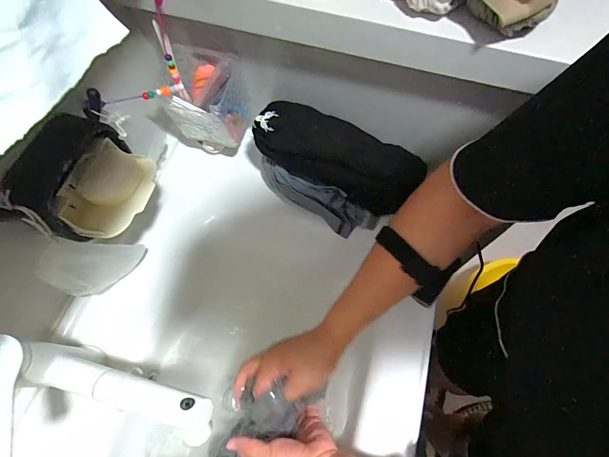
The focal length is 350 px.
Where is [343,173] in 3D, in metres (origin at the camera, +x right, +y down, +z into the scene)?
(0.058, -0.080, 0.500)

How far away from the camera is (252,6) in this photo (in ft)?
1.242

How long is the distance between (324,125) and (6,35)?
0.378 meters

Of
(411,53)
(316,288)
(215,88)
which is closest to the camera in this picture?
(411,53)

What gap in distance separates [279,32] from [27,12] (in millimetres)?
289

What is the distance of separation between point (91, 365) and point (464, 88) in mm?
508

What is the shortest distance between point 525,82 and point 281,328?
480mm

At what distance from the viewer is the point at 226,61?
0.486m

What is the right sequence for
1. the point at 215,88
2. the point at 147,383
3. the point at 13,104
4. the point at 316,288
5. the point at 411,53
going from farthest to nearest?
the point at 316,288, the point at 215,88, the point at 411,53, the point at 147,383, the point at 13,104

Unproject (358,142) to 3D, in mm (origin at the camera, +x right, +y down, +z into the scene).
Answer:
(80, -124, 498)

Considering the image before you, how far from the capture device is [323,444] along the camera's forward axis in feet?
1.254

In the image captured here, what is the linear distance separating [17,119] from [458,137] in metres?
0.472

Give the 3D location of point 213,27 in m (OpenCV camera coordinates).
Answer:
(-0.108, -0.244, 0.429)

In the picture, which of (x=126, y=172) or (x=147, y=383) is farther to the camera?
(x=126, y=172)

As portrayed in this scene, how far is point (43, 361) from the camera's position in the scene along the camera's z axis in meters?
0.345

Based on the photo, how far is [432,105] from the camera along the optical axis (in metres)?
0.442

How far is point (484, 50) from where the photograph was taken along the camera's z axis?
1.118 ft

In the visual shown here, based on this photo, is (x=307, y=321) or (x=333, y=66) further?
(x=307, y=321)

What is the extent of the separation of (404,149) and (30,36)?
45.7 centimetres

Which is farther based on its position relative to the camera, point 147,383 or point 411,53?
point 411,53

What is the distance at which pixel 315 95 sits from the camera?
49.2 cm

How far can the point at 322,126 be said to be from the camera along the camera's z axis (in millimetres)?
489

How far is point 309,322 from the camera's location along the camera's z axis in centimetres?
58.3
